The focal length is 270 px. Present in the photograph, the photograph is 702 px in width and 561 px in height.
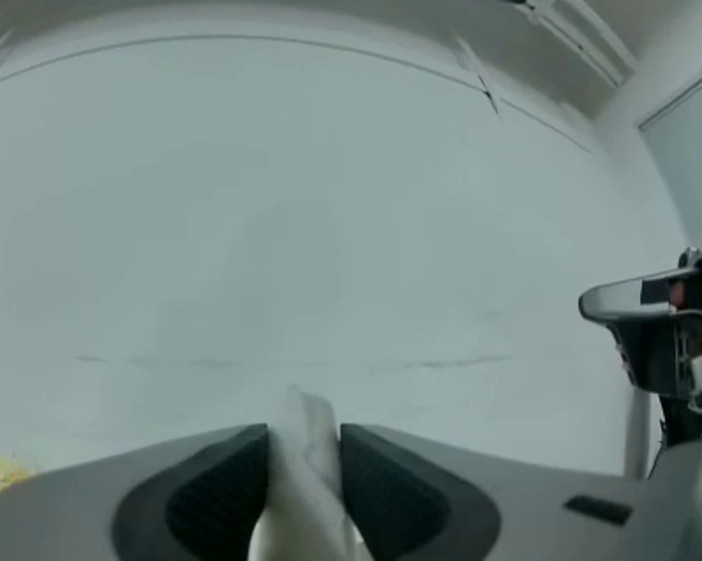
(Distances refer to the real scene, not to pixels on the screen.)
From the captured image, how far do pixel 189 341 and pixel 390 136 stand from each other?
2.329ft

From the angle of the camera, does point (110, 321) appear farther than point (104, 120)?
No

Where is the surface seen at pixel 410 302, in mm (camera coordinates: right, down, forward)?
(127, 46, 575)

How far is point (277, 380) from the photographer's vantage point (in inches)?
17.35

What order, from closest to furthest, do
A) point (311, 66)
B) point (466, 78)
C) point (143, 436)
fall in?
point (143, 436), point (311, 66), point (466, 78)

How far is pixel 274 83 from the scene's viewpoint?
25.16 inches

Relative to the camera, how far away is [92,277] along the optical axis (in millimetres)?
364

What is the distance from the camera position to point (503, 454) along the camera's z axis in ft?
1.836

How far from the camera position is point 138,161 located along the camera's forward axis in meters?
0.455

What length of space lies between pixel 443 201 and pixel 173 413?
2.545 ft

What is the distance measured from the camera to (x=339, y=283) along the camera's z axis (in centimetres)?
53.2

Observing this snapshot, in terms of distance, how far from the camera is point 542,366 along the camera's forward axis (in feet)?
2.209

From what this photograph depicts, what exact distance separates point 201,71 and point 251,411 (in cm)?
89.3

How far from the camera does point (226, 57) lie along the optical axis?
624 mm

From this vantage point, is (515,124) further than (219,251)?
Yes

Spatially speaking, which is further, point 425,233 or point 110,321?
point 425,233

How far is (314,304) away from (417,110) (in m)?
0.715

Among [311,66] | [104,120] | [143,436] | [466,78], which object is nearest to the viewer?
[143,436]

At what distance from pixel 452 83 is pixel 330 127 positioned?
0.663 metres

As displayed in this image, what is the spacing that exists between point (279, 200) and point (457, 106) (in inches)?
31.18

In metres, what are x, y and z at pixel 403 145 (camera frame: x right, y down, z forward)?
(0.152, -0.373, 0.710)

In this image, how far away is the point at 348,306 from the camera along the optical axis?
0.525 m

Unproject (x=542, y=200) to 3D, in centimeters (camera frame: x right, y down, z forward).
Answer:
(70.5, -29.5, 88.9)
